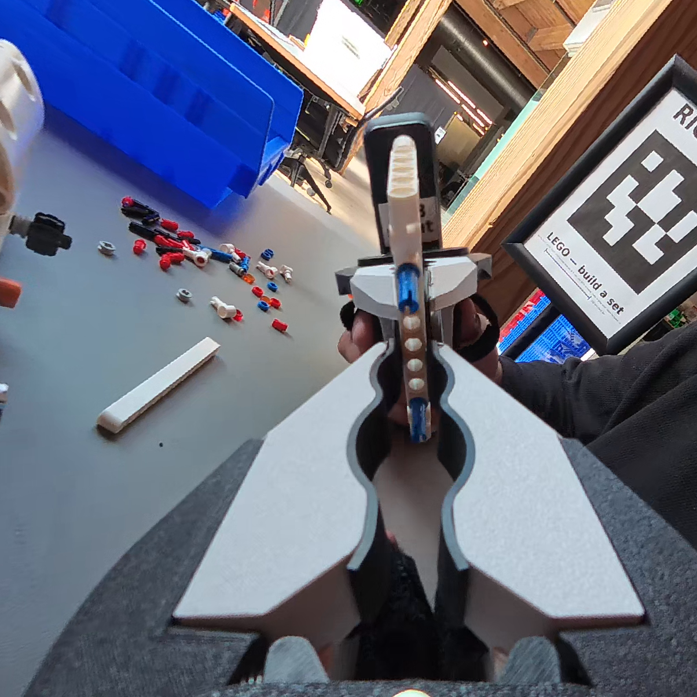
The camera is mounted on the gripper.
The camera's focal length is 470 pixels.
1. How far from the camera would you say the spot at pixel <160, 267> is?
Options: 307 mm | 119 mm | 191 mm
307 mm
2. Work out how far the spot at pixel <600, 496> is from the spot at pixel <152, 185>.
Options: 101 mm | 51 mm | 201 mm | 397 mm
397 mm
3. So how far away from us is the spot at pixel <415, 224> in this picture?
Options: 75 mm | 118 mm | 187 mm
118 mm
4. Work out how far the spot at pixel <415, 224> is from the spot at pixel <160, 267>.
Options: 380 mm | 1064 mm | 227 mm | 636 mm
227 mm
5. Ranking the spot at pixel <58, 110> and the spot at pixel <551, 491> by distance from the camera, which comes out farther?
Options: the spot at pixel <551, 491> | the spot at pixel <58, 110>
the spot at pixel <58, 110>
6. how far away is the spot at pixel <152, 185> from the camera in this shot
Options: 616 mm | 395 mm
395 mm
